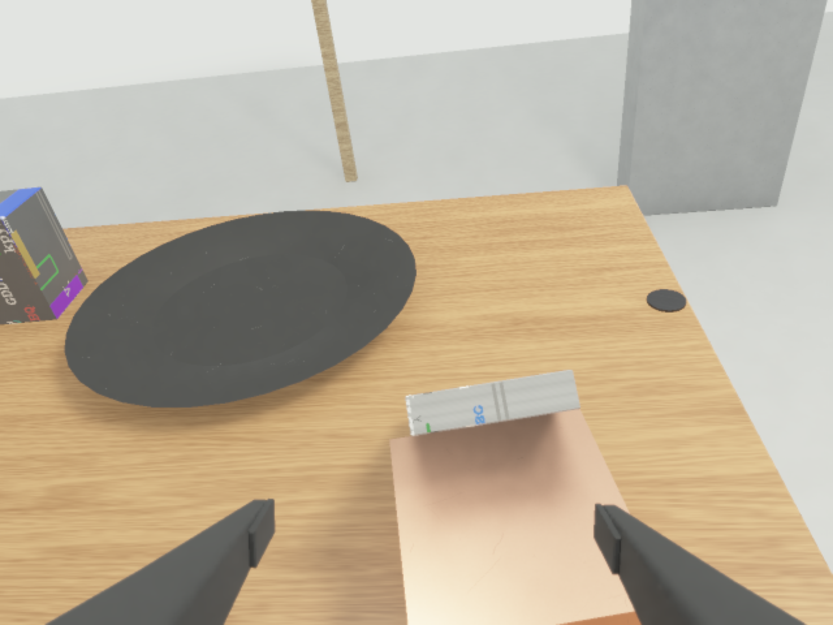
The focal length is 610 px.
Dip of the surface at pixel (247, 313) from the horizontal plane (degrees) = 0 deg
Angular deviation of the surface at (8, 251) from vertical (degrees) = 0 deg
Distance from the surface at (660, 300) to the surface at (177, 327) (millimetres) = 330 millimetres
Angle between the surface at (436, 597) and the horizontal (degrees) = 0 deg
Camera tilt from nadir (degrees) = 55 deg
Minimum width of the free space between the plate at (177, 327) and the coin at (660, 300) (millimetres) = 154 millimetres
